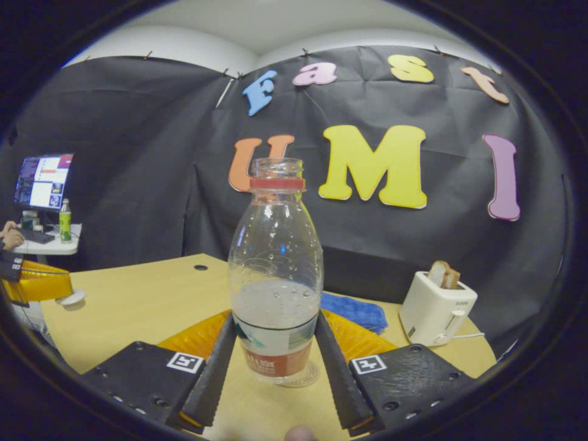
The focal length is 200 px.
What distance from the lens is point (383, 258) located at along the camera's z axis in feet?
1.813

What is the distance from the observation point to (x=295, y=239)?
4.10 inches

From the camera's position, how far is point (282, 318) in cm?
10.0

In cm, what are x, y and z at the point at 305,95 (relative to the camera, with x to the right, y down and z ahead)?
(7.1, -71.5, 80.4)

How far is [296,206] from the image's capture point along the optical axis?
0.111m

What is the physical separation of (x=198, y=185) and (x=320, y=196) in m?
0.791

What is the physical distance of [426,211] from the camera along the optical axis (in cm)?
48.8

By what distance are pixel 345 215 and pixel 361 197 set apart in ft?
0.273

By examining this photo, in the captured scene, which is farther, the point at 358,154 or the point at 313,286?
the point at 358,154

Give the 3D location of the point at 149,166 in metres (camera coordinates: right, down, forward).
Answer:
(-0.832, -0.370, 0.883)

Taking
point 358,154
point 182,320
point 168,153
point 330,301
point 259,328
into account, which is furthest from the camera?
point 168,153

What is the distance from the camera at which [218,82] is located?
3.985 feet

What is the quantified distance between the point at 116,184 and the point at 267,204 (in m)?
1.208

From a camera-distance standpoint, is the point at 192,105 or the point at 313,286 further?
the point at 192,105

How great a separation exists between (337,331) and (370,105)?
2.753ft

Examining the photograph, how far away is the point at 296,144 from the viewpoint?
786mm

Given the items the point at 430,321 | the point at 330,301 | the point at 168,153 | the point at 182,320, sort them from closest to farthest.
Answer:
the point at 430,321, the point at 182,320, the point at 330,301, the point at 168,153

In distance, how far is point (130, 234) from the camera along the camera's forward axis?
828mm

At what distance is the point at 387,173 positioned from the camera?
566 mm

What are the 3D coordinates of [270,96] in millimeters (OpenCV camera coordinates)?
(-122, -833, 941)

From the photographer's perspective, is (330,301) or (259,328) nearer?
(259,328)

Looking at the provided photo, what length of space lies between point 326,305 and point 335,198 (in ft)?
1.269

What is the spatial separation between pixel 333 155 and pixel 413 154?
28.9 centimetres
